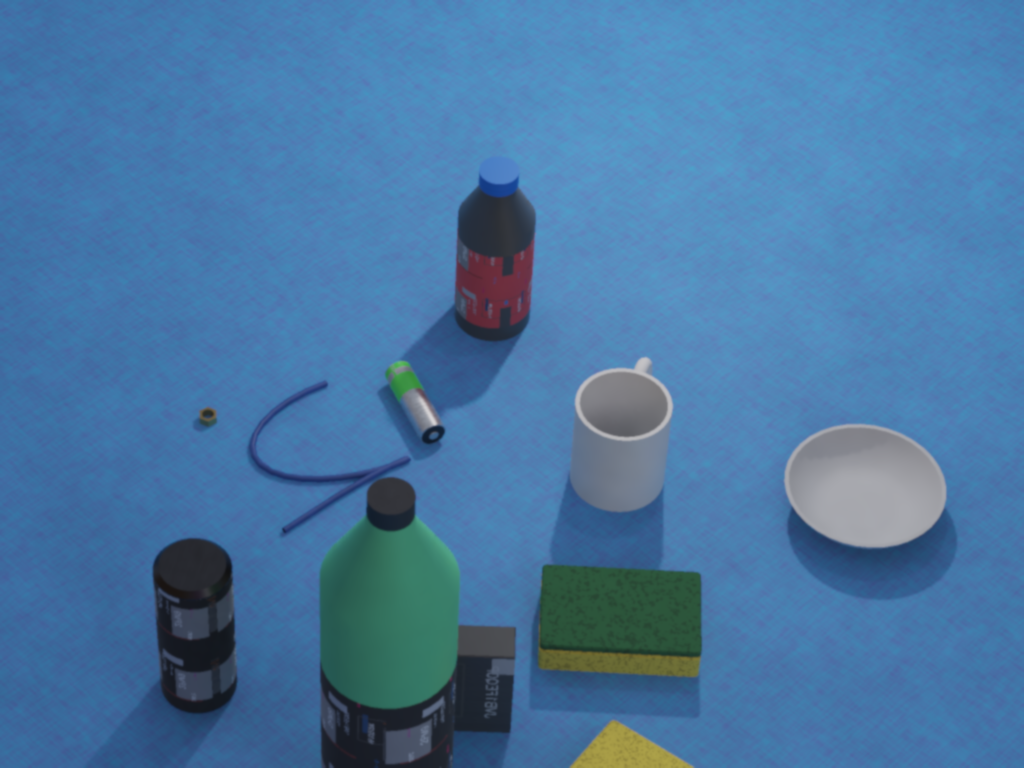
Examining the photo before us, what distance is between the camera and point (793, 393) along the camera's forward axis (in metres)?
2.38

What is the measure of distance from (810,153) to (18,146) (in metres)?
0.65

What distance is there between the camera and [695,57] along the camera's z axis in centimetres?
263.3

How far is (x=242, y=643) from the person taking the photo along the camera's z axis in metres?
2.19

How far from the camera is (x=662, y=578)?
2212 mm

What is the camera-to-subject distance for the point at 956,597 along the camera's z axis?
2.25 m

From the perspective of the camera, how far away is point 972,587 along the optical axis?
225.5 cm

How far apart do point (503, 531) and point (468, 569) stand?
44 millimetres

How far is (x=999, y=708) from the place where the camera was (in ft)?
7.16

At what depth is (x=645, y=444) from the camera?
7.351 ft

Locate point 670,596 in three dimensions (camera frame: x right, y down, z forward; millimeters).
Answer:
(112, 150, 2201)

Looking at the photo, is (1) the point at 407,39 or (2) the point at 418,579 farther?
(1) the point at 407,39

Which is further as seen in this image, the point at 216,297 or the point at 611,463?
the point at 216,297

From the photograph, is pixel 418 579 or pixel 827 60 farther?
pixel 827 60

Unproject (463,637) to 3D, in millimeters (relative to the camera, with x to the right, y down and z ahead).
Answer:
(-33, 171, 2097)

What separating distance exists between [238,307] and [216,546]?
37.5cm

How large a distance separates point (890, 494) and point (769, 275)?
241 millimetres
